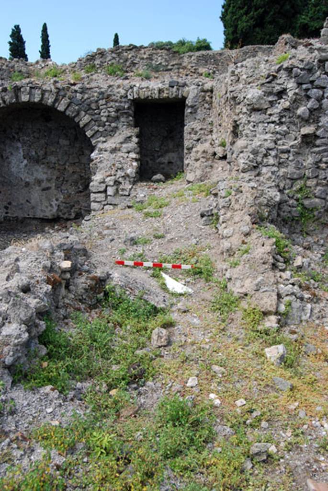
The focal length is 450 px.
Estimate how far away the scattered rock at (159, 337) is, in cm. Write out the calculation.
Edge pixels: (160, 327), (160, 347)
Physical size ≈ 22.8 cm
Apparent size = 347 - 327 = 20 px
Depth = focal length · physical size / apparent size = 450 · 22.8 / 20 = 513.0 cm
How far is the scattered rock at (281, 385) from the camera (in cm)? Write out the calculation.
Edge pixels: (272, 379), (292, 389)
Physical size ≈ 21.4 cm
Apparent size = √((292 - 272)² + (389 - 379)²) = 22 px
Depth = focal length · physical size / apparent size = 450 · 21.4 / 22 = 437.7 cm
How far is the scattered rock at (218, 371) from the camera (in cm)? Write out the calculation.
Edge pixels: (212, 365), (224, 374)
Physical size ≈ 15.5 cm
Apparent size = √((224 - 212)² + (374 - 365)²) = 15 px
Depth = focal length · physical size / apparent size = 450 · 15.5 / 15 = 465.0 cm
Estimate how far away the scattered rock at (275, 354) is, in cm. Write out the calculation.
Edge pixels: (264, 353), (286, 353)
Physical size ≈ 22.8 cm
Apparent size = 286 - 264 = 22 px
Depth = focal length · physical size / apparent size = 450 · 22.8 / 22 = 466.4 cm
